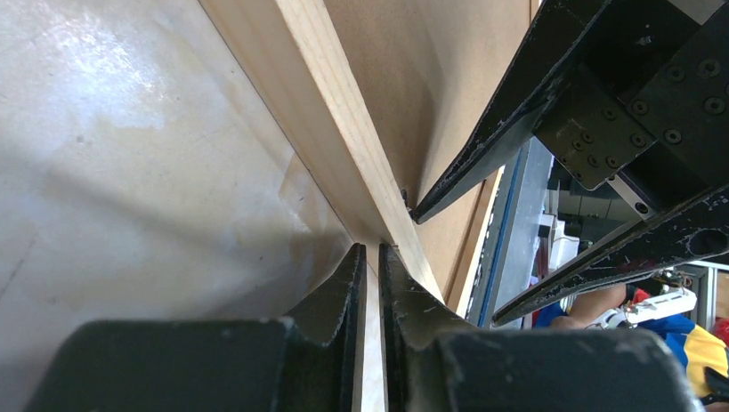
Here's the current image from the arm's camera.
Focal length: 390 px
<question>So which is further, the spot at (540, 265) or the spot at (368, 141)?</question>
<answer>The spot at (540, 265) is deeper.</answer>
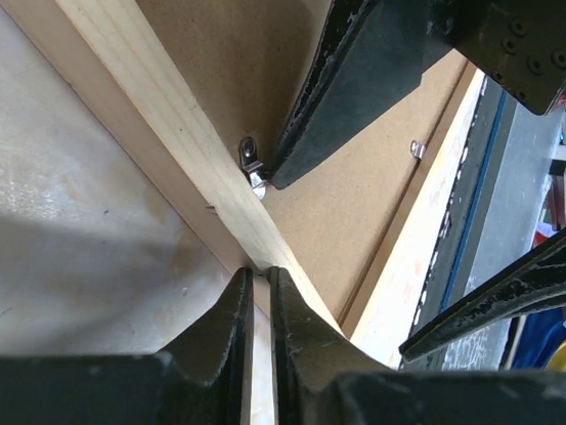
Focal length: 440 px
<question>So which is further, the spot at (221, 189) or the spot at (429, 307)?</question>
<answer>The spot at (429, 307) is deeper.</answer>
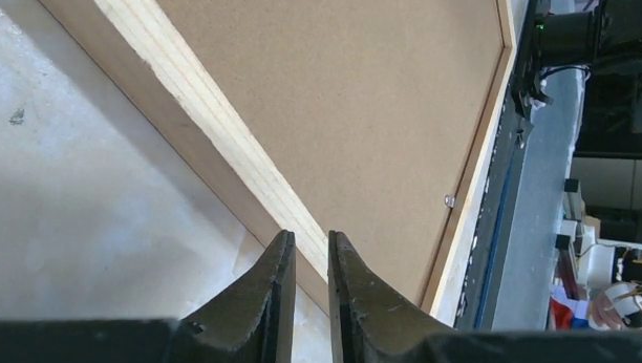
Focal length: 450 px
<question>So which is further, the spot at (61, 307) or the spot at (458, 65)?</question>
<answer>The spot at (458, 65) is deeper.</answer>
